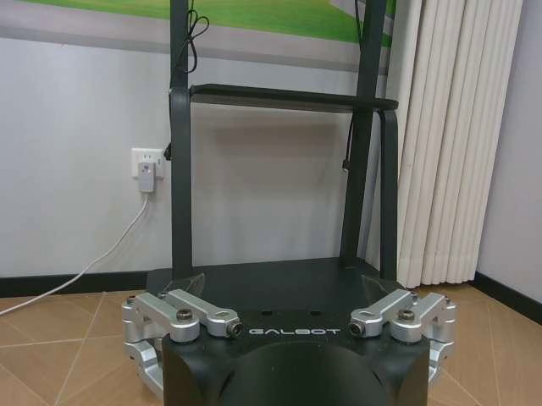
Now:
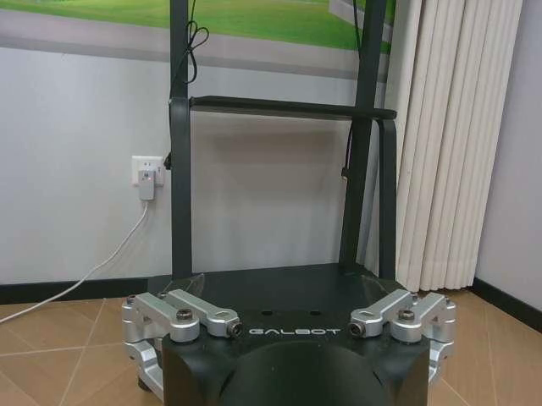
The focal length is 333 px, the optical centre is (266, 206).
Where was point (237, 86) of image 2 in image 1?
[237, 78]
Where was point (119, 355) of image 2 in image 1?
[119, 347]
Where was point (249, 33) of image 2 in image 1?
[249, 25]
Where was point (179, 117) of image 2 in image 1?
[180, 106]
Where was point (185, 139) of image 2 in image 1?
[185, 129]
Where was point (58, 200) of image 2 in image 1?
[58, 192]
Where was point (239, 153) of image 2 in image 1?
[239, 146]
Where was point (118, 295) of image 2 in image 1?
[117, 289]
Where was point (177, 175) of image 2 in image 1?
[176, 166]
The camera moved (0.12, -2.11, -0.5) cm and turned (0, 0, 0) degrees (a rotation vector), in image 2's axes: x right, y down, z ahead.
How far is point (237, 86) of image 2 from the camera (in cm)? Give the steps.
Same point in image 1: (237, 78)
Lens distortion: small
Corrected for the turn = (237, 78) rotated by (0, 0, 0) degrees = (237, 78)
Shift in y = 78 - 86 = -8 px, too small to triangulate
Depth ≈ 95.6 cm
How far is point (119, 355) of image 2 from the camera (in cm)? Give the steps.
Same point in image 1: (119, 347)
Lens distortion: small
Corrected for the turn = (119, 347) rotated by (0, 0, 0) degrees = (119, 347)
Shift in y = 347 - 355 = -8 px, too small to triangulate
Depth ≈ 76.8 cm
